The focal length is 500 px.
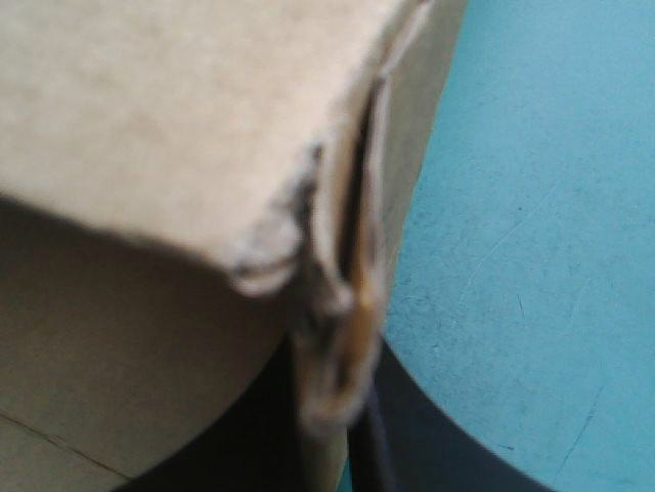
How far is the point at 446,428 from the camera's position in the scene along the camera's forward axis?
76 millimetres

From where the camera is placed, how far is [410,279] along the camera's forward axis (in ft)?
0.842

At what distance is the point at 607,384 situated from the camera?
0.736 ft

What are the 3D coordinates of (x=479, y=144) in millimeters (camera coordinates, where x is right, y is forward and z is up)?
(90, 297, 46)

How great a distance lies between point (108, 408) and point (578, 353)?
0.208 metres

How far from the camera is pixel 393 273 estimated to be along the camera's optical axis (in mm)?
257

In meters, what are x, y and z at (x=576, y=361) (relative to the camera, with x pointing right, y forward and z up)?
(0.113, 0.231, -0.063)

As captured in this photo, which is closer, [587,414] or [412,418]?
[412,418]

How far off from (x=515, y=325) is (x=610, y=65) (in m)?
0.190

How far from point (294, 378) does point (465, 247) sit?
191mm

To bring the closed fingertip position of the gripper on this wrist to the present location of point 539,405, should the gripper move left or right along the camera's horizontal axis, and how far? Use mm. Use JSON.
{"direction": "right", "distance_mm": 92}

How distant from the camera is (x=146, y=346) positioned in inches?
8.48

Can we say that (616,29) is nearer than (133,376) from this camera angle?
No

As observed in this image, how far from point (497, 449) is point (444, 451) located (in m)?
0.169

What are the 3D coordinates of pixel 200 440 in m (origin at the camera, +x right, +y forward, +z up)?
(-0.018, 0.072, -0.031)

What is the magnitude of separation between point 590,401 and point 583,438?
1.6 centimetres

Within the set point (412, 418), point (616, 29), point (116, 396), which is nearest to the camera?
point (412, 418)

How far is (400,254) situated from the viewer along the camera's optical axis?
264 mm

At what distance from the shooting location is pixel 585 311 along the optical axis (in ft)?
0.794

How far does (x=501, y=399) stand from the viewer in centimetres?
22.4

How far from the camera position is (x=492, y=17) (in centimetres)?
35.1

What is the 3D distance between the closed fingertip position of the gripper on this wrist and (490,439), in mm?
131

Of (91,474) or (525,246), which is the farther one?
(525,246)

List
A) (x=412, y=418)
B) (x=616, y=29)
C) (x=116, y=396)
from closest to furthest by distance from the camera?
1. (x=412, y=418)
2. (x=116, y=396)
3. (x=616, y=29)

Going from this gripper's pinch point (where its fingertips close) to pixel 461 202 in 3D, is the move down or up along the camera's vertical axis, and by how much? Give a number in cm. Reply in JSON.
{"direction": "up", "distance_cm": 4.3}

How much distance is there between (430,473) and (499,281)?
0.204 m

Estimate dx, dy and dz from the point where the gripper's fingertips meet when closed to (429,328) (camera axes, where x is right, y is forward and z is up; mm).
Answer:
(48, 120, -19)
